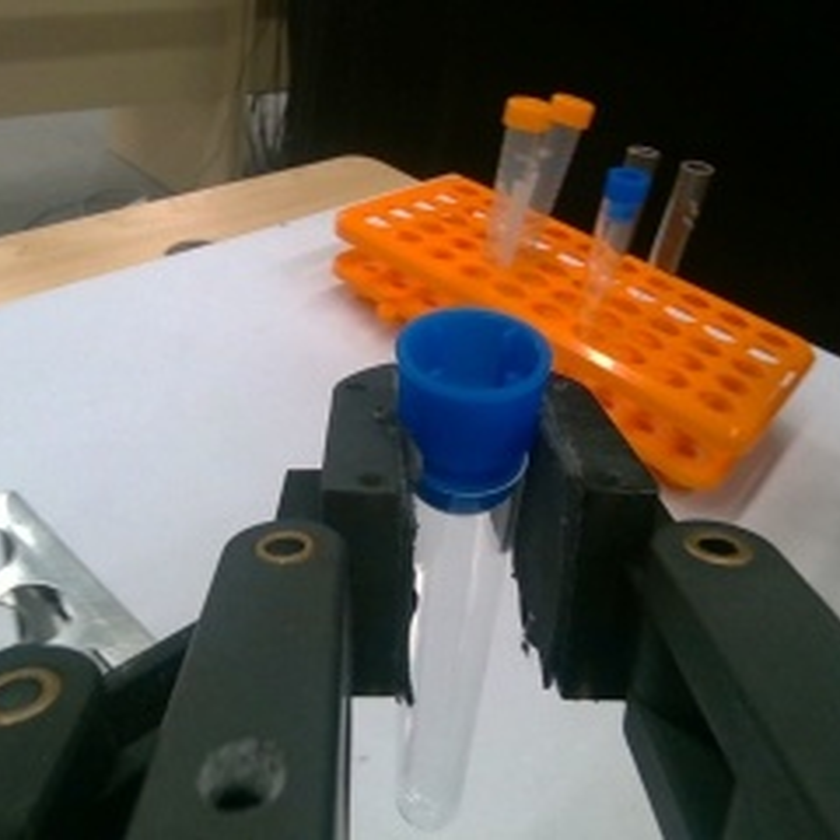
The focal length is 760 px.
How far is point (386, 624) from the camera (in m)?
0.082
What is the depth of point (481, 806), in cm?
22.8
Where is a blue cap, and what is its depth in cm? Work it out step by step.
Pixel: (474, 355)
Edge pixels: (474, 309), (474, 509)
Size in pixels = 509 - 309 = 200 px
Real size: about 2.5 cm
Distance = focal length * real size / size in pixels = 760 * 2.5 / 200 = 9.5 cm
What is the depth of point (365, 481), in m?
0.080
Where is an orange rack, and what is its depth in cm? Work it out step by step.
Pixel: (691, 365)
Edge pixels: (343, 214), (766, 426)
Size in pixels = sqrt((766 - 343)^2 + (426 - 214)^2) = 473 px
Real size: about 24.0 cm
Distance = focal length * real size / size in pixels = 760 * 24.0 / 473 = 38.6 cm
